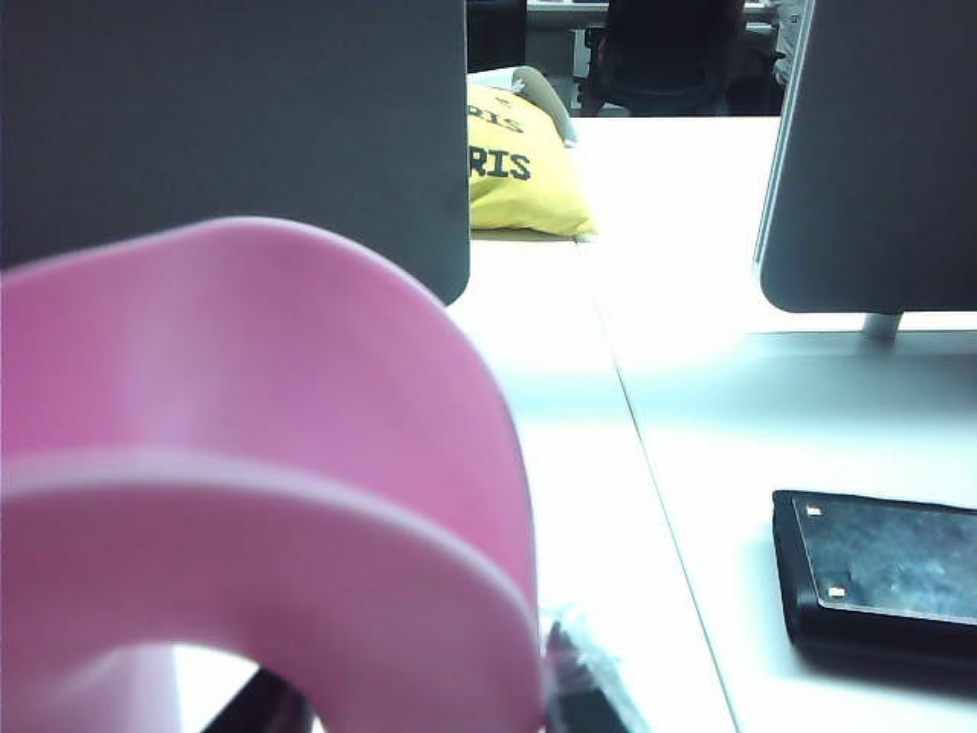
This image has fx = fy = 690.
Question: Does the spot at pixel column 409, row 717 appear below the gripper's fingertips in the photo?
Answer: Yes.

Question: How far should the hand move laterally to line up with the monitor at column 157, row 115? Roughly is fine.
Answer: My estimate is 20cm to the left.

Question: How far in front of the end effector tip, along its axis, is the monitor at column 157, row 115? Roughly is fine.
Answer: The monitor at column 157, row 115 is 36cm ahead.

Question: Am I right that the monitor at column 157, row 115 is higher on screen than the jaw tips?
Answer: Yes.

